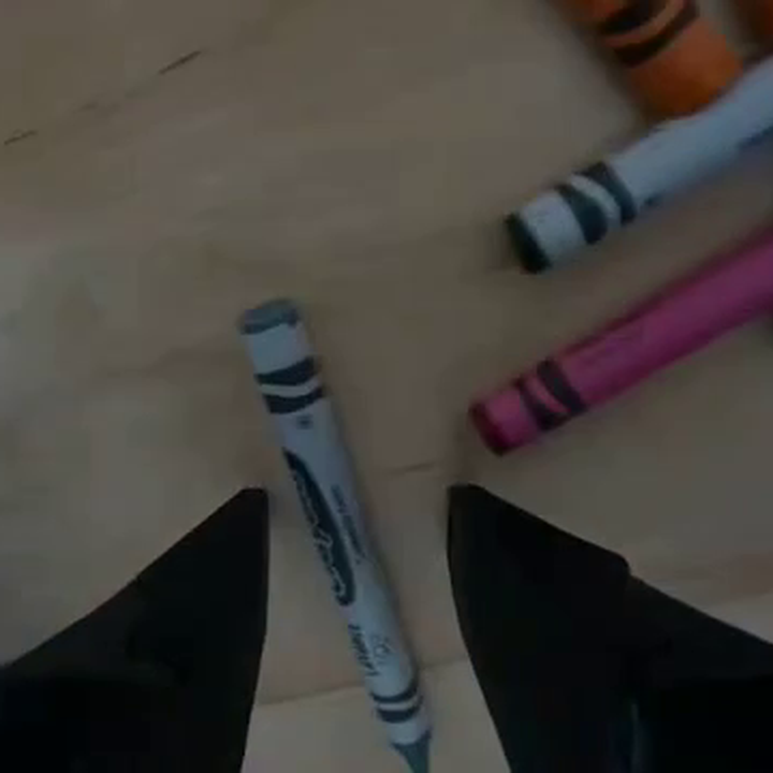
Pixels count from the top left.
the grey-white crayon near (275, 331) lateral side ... left
